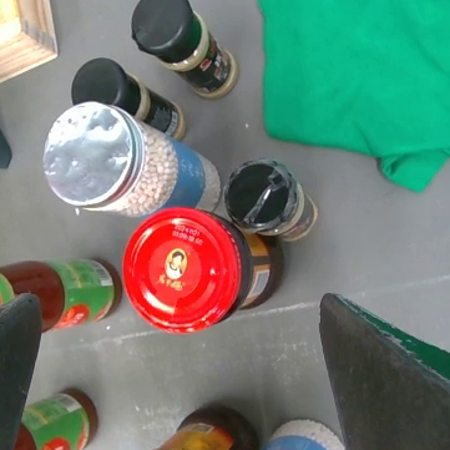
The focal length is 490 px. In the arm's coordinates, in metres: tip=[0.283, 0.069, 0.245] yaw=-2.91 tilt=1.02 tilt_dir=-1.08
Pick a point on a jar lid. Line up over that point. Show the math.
Jar lid: pixel (182, 263)
Spot straight below the gripper: (303, 291)
Gap right in the image ≈ -0.040 m
Gap up in the image ≈ 0.017 m
Image right, in the arm's axes = (cos(yaw), sin(yaw)) = (cos(-2.91), sin(-2.91)) = (-0.973, -0.230)
Image up, in the arm's axes = (-sin(yaw), cos(yaw)) = (0.230, -0.973)
Move = gap right · image right + gap up · image up = -0.040 · (-0.973, -0.230) + 0.017 · (0.230, -0.973) = (0.043, -0.007) m
Target = tip + move = (0.283, 0.069) + (0.043, -0.007) = (0.326, 0.062) m
Length of the move = √(0.043² + (-0.007)²) = 0.044 m
Lined up already (within 0.02 m)? 0.044 ≥ 0.02, so no
